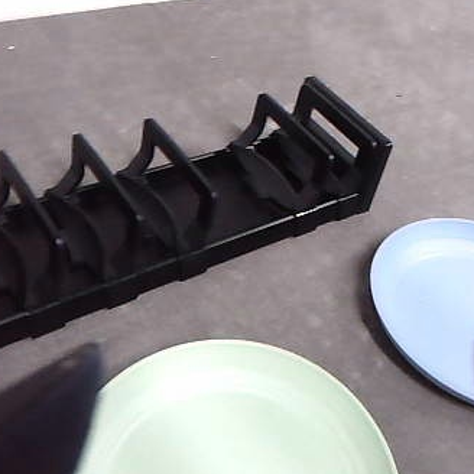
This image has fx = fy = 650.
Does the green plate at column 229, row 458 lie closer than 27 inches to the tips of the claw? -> Yes.
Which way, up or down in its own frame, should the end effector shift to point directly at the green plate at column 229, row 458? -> Down.
